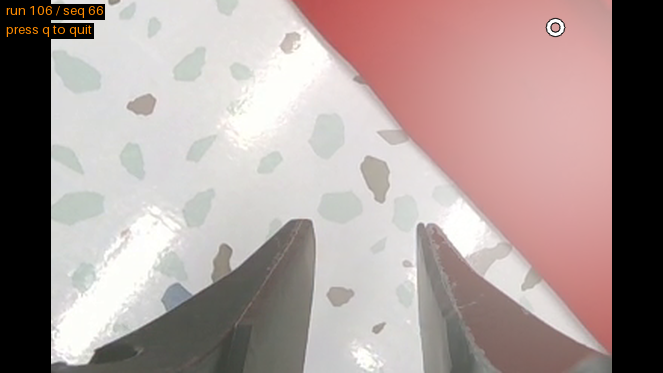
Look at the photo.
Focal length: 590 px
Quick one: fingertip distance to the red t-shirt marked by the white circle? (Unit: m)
0.17 m

